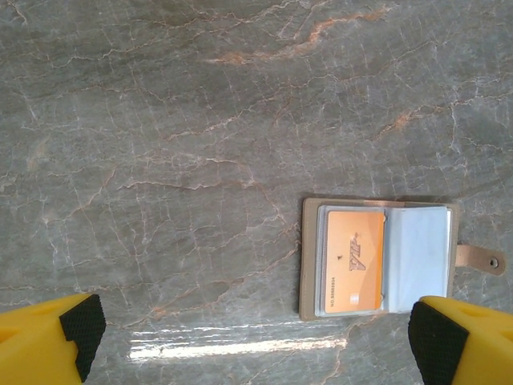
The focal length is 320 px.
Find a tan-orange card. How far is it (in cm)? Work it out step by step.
Pixel: (355, 232)
Edges: (353, 310), (355, 211)
Size in pixels = √((355 - 353)² + (310 - 211)²) = 99 px
Real size ≈ 8.6 cm
Distance from the camera = focal length × real size / size in pixels = 320 × 8.6 / 99 = 27.8 cm
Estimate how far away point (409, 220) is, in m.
0.276
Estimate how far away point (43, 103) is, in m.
0.223
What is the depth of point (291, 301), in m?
0.270
